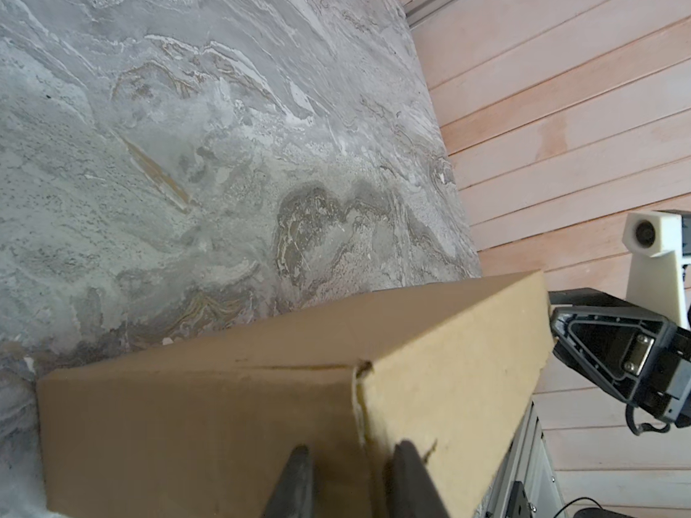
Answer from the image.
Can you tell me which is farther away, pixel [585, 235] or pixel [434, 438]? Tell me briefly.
Pixel [585, 235] is farther.

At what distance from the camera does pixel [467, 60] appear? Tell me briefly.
0.753m or so.

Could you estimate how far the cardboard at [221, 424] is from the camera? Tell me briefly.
The depth is 0.117m.

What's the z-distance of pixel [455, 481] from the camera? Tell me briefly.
0.126m, roughly.

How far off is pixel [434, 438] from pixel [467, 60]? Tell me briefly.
It's about 0.775m.

